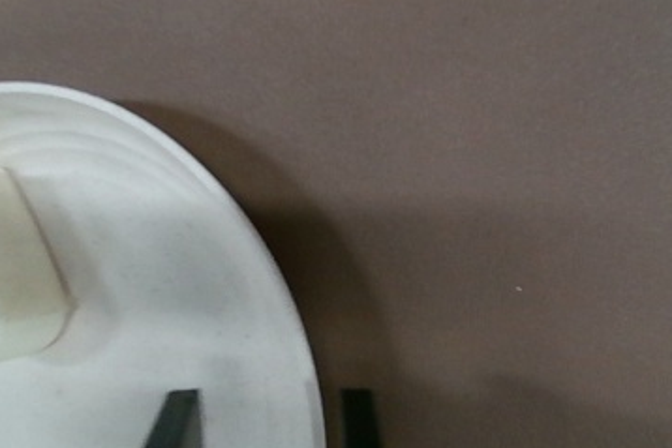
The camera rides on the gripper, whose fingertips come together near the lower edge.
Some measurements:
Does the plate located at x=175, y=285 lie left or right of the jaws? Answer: Left
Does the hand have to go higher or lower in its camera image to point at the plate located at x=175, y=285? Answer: Up
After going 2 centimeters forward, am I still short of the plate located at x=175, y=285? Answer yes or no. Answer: Yes
